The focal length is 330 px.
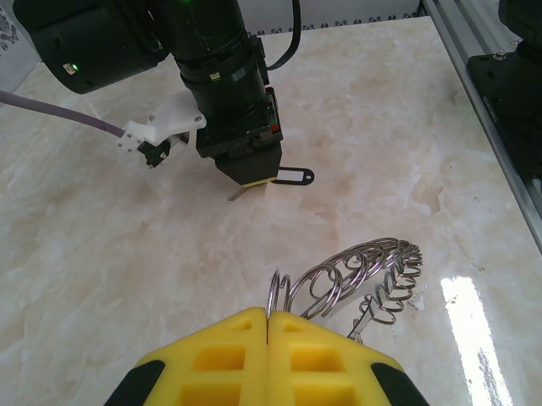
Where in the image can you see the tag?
(292, 176)

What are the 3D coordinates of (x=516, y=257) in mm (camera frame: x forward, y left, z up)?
(266, -203, -42)

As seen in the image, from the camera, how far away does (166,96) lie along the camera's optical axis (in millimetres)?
493

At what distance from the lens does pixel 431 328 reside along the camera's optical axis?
245 mm

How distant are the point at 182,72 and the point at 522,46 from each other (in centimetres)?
33.0

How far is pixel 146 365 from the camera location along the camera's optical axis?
0.204 ft

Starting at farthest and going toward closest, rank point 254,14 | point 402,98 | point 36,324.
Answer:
1. point 254,14
2. point 402,98
3. point 36,324

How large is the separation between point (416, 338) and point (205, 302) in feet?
0.56

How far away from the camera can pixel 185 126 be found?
266 millimetres

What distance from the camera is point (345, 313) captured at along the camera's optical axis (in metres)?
0.26

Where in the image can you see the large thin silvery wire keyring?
[385, 254]

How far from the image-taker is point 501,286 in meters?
0.26

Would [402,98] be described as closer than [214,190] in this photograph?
No

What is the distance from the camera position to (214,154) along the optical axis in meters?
0.26

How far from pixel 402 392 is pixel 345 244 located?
249 millimetres

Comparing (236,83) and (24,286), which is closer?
(236,83)

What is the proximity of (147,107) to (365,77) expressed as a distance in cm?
30.9

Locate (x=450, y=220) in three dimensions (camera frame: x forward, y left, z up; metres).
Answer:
(0.296, -0.165, -0.013)

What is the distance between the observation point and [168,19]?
0.20 metres
